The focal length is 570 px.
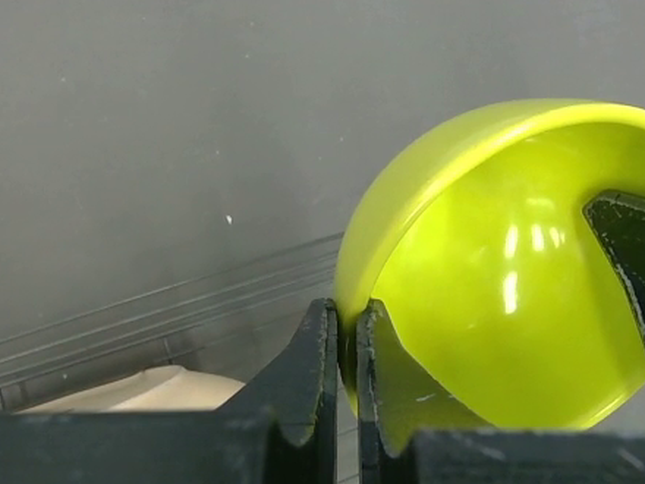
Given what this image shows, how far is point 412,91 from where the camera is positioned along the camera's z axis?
1.526 feet

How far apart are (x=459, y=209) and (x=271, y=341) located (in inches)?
10.57

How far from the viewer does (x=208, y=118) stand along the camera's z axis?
437 millimetres

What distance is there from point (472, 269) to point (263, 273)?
25.9cm

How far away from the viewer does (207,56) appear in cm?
44.3

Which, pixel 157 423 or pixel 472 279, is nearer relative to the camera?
pixel 157 423

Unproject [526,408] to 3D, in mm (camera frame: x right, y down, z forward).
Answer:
(65, 53, 178)

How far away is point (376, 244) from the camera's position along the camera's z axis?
12.3 cm

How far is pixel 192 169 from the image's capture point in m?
0.431

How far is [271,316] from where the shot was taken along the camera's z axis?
1.398 feet

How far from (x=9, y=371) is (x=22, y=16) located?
256mm

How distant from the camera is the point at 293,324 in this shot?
42.8cm

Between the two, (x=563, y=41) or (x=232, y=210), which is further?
(x=563, y=41)

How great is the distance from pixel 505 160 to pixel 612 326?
0.211ft

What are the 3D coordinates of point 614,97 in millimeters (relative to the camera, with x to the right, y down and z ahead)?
(260, -128, 494)

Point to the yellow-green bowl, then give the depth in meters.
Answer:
[515, 285], 0.189 meters

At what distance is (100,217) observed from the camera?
41.7cm

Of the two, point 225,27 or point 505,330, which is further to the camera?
point 225,27
